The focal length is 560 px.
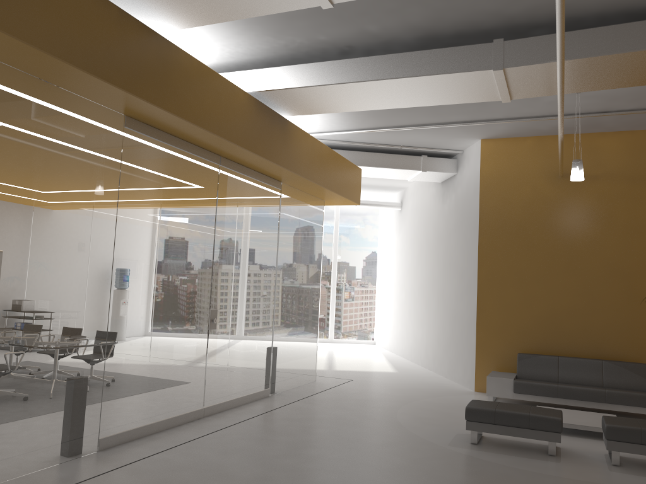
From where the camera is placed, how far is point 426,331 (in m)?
12.7

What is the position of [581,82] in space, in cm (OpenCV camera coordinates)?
(283, -174, 610)

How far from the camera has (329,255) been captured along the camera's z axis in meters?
17.8

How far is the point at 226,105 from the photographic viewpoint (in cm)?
638

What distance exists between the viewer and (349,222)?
1797 centimetres

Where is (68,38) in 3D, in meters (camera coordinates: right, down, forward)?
(-1.97, -1.58, 4.34)

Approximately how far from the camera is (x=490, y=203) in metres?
9.98

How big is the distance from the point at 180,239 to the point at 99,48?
7.92ft

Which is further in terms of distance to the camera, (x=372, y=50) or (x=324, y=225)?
(x=324, y=225)

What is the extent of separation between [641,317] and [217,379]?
6661 millimetres

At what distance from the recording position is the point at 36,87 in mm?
4649

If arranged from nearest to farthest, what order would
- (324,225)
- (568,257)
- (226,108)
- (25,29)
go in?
1. (25,29)
2. (226,108)
3. (568,257)
4. (324,225)

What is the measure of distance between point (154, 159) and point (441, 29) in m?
3.40

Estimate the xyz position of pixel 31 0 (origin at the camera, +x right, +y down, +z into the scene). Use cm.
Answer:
(-210, -174, 403)

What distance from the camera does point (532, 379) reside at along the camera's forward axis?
29.3 ft

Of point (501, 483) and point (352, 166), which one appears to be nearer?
point (501, 483)

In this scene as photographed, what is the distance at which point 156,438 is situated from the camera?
5.85m

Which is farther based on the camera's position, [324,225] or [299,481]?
[324,225]

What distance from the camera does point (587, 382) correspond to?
865 centimetres

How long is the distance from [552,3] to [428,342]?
842 centimetres

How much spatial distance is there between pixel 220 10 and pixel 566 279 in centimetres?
714

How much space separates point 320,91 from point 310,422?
406cm

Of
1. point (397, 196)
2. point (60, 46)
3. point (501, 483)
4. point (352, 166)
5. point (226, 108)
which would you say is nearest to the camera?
point (60, 46)
